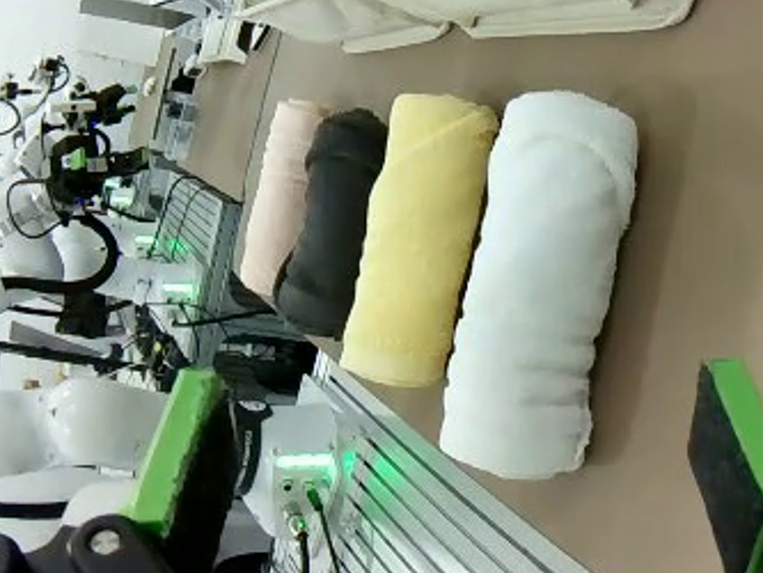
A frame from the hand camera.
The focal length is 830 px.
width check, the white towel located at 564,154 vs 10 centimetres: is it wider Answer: no
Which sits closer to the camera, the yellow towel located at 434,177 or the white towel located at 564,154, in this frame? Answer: It looks like the white towel is nearer.
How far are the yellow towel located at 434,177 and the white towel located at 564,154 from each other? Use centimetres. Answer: Just about 16.8 centimetres.
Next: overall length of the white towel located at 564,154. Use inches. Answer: close to 8.0 inches
